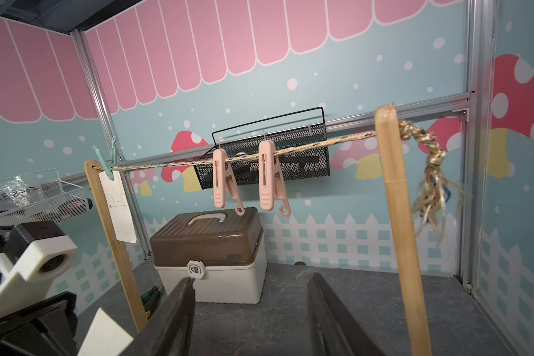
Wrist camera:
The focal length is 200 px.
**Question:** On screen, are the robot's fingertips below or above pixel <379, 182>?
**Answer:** The robot's fingertips appear below pixel <379, 182> in the photo.

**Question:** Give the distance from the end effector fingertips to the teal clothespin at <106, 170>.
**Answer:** 401 millimetres away.

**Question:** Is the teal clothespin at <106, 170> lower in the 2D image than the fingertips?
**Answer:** No.

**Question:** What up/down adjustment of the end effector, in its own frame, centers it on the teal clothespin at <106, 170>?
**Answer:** The gripper should go 74 millimetres down.

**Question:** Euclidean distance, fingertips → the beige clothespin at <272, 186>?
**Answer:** Close to 100 millimetres.

